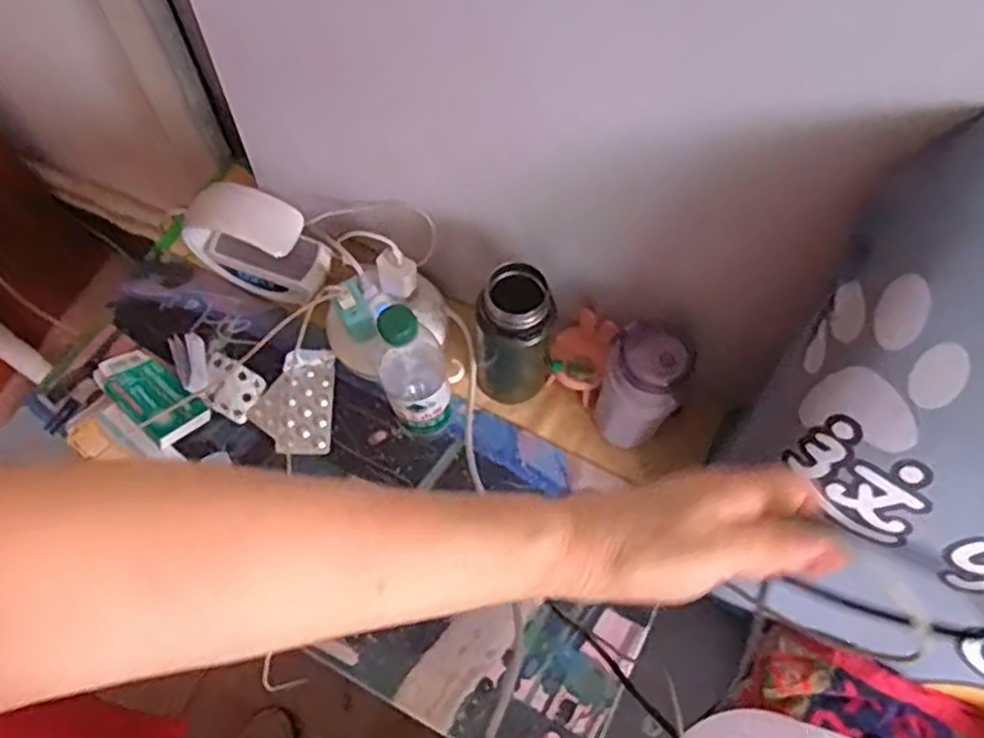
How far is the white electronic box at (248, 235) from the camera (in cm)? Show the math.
Endpoints: (188, 207), (326, 280)
True size ≈ 16.8 cm
Size in pixels = sqrt((326 - 188)^2 + (280 - 207)^2) = 156 px
Focal length ≈ 760 px
Depth = focal length * true size / size in pixels = 760 * 16.8 / 156 = 81.8 cm
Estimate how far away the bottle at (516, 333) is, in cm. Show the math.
Endpoints: (515, 261), (515, 405)
True size ≈ 14.4 cm
Size in pixels = 405 - 261 = 144 px
Depth = focal length * true size / size in pixels = 760 * 14.4 / 144 = 76.0 cm
